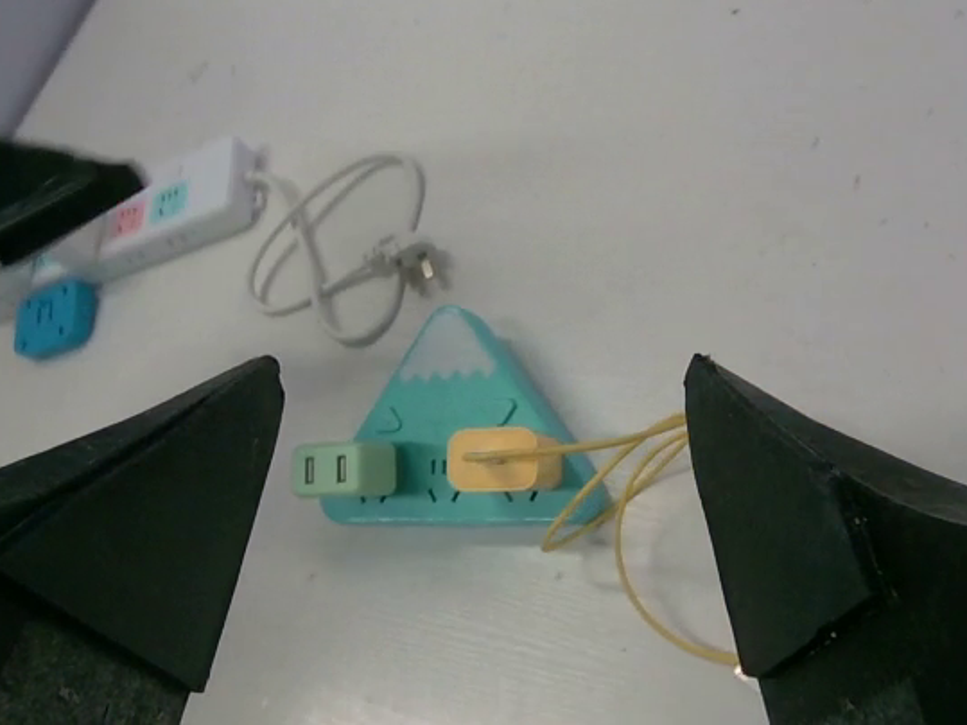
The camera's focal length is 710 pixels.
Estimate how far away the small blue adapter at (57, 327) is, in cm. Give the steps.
True span ≈ 6.0 cm
Endpoints: (57, 282), (57, 356)
Span in pixels = 356 - 282 = 74 px
Depth = focal length · true span / span in pixels = 710 · 6.0 / 74 = 57.6 cm
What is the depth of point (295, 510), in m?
0.42
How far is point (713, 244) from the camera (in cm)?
40.5
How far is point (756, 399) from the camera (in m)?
0.12
